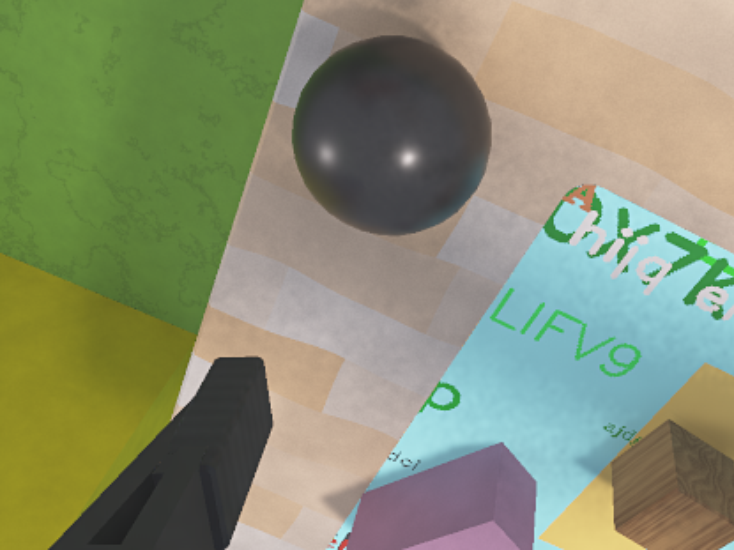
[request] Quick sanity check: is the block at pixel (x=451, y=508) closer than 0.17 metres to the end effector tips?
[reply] No
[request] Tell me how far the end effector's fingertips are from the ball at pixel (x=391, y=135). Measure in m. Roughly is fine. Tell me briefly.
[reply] It measures 0.12 metres.
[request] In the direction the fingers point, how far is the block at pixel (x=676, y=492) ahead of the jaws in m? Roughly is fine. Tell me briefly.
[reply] Roughly 0.15 metres ahead of the tips.
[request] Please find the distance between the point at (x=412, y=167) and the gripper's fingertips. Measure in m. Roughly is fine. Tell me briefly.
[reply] roughly 0.12 metres
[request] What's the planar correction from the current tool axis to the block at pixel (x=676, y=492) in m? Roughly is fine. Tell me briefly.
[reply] It needs 0.08 metres to the right and 0.16 metres down.
